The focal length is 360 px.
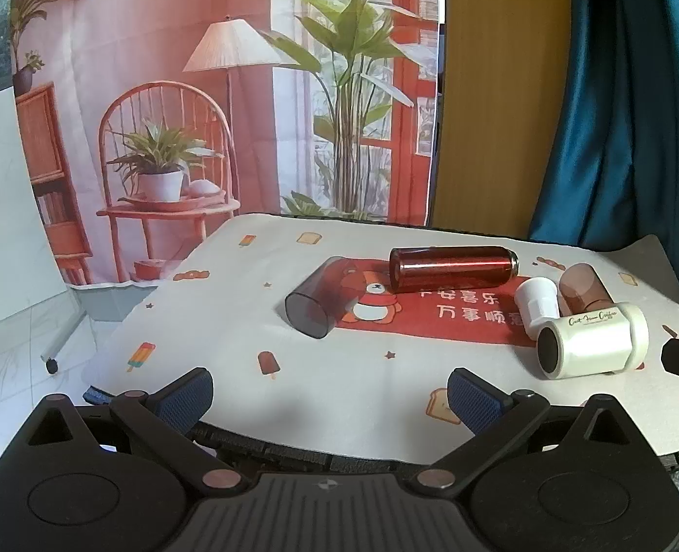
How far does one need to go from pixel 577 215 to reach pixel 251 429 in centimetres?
72.0

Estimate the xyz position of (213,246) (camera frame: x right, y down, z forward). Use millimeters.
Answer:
(-235, -55, 652)

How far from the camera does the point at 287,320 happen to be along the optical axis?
0.47m

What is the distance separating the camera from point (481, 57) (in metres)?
0.65

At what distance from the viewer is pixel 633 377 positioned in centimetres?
35.8

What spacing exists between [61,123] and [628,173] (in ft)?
4.60

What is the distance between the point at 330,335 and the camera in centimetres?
44.9

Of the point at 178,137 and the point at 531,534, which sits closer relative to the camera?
the point at 531,534

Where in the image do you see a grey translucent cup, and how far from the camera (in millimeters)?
(313,298), 411 millimeters

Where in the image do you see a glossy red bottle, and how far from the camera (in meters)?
(452, 268), 0.507 meters

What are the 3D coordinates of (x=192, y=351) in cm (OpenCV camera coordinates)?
(-18.0, 9.1, 41.4)

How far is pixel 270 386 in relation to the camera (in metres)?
0.37

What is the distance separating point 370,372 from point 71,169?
104.3 centimetres

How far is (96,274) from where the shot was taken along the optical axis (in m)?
1.04

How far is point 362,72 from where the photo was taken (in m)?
0.76

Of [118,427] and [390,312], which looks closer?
[118,427]

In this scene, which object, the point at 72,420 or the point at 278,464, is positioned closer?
the point at 72,420

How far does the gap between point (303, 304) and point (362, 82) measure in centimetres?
60.4

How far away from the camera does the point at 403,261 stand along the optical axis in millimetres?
497
